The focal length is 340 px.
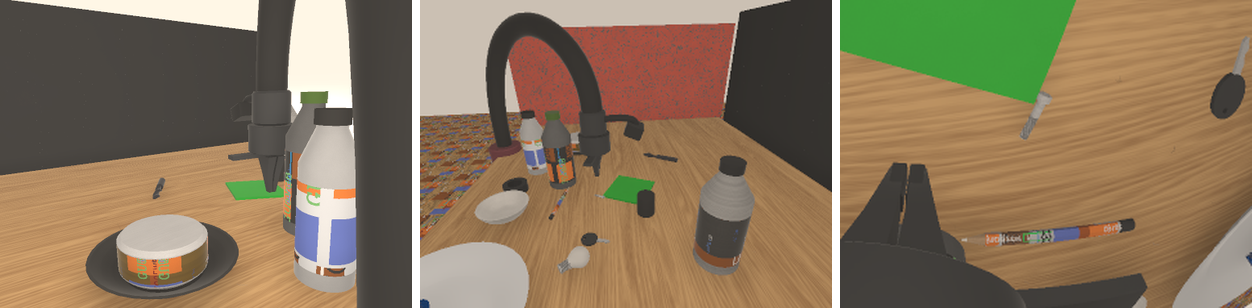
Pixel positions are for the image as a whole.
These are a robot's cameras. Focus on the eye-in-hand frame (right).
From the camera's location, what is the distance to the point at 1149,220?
219 millimetres

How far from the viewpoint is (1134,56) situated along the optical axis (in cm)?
14.4

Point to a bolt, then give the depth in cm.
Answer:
[1034,113], 14.0 cm

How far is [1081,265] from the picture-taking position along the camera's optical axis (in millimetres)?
226

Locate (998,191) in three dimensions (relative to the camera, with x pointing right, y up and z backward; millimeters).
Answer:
(-23, -19, -165)

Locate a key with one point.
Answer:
(1230,88)

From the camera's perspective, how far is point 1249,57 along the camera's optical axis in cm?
17.0

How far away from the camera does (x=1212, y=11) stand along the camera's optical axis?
0.145 meters

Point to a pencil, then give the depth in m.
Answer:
(1051, 234), 0.187 m

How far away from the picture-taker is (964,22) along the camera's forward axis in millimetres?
110

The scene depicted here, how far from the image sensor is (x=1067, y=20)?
121 millimetres

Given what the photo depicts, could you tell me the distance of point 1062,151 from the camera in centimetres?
16.2
